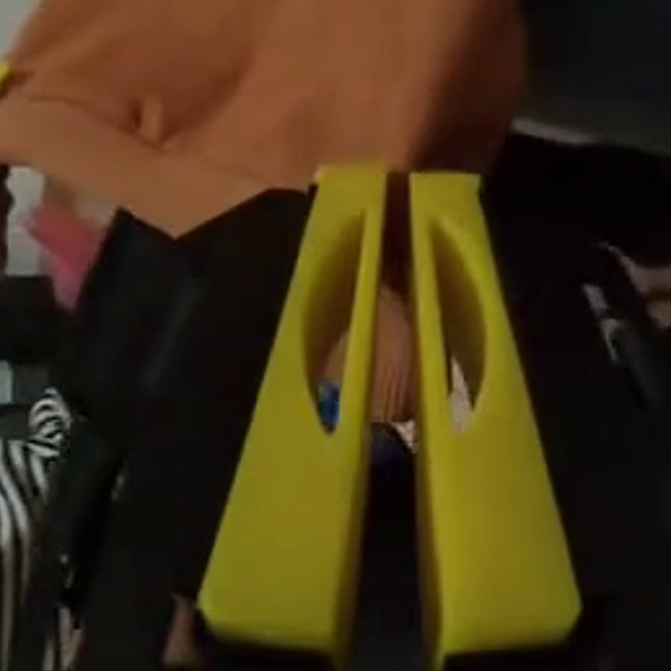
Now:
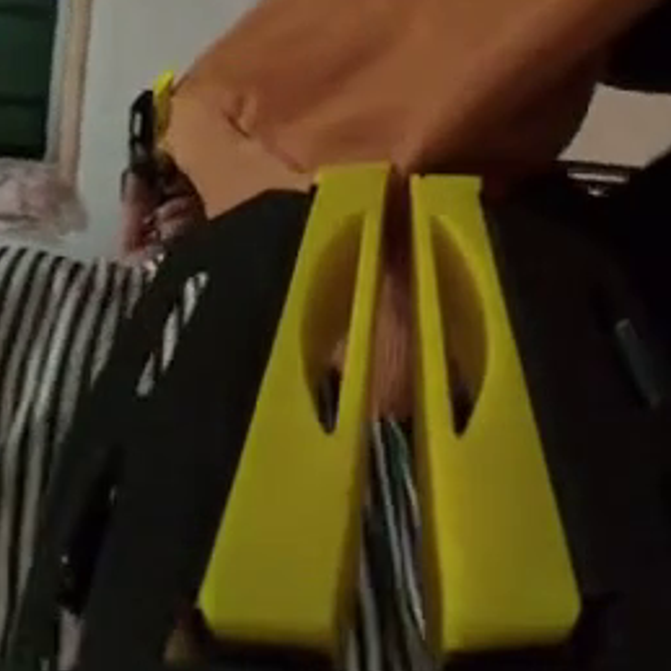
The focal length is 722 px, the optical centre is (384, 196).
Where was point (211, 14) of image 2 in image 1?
[6, 47]
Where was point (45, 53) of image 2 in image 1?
out of view
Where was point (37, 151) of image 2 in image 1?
out of view
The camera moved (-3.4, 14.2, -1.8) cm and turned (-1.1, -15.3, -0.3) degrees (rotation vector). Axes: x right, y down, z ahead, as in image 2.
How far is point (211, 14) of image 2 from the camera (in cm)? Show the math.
Match in image 1: (6, 47)
Lens distortion: too large to triangulate
Depth by eye ≈ 365.2 cm
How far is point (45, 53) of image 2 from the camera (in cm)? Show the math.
Match in image 1: out of view, so can't triangulate
Depth by eye ≈ 371.1 cm
